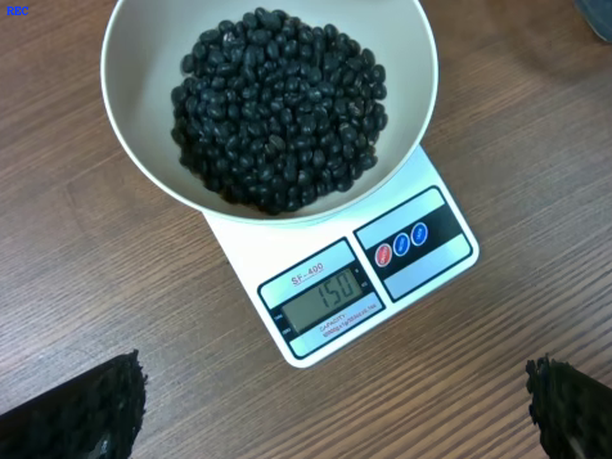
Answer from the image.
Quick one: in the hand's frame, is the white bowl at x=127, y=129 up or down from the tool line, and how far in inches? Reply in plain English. Should be 1.1 inches up.
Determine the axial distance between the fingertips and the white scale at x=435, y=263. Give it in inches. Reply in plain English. Roughly 7.0 inches.
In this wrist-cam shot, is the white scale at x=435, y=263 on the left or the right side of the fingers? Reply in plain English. The answer is right.
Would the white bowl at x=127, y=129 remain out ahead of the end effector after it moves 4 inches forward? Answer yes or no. Yes
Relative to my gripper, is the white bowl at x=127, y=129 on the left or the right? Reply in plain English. Going by the photo, left.
